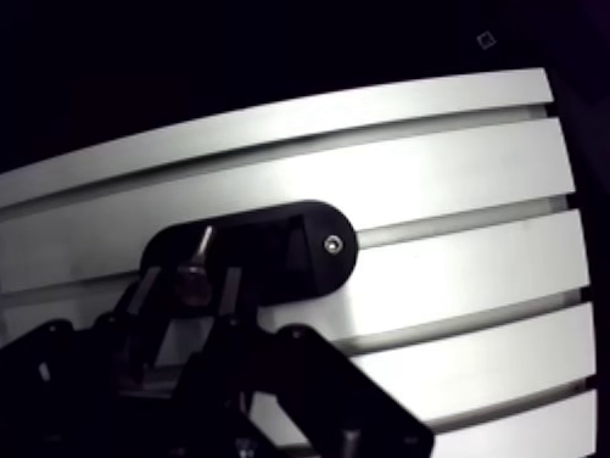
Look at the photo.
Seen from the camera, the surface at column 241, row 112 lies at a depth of 9 inches.
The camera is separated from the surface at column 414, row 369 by 8 inches.
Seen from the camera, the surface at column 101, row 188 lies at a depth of 9 inches.
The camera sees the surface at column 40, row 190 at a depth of 9 inches.
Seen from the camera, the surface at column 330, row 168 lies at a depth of 9 inches.
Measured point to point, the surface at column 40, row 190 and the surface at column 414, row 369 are 9 inches apart.
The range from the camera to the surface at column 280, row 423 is 8 inches.
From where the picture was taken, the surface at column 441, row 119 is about 9 inches away.
